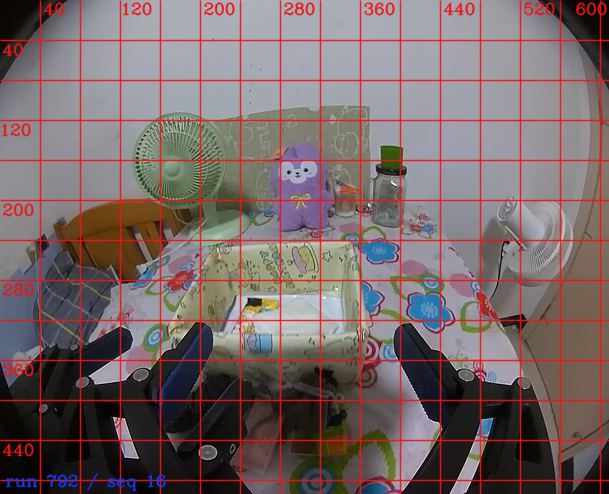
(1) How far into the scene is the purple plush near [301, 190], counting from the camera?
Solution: 51.2 centimeters
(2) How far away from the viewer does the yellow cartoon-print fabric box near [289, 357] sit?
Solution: 20.3 centimeters
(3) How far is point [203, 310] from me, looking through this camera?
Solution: 26.5 centimeters
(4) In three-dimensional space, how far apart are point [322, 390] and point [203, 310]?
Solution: 16.9 centimeters
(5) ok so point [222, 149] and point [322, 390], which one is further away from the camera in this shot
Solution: point [222, 149]
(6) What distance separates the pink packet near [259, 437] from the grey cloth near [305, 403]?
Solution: 7.3 centimeters
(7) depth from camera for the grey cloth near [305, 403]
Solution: 17.7 centimeters
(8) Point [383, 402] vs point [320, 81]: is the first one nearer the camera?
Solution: yes
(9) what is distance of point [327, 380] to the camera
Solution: 20.0 centimeters
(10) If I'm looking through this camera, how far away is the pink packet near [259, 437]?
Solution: 18.6 centimeters
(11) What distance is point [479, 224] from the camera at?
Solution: 62.6 centimeters
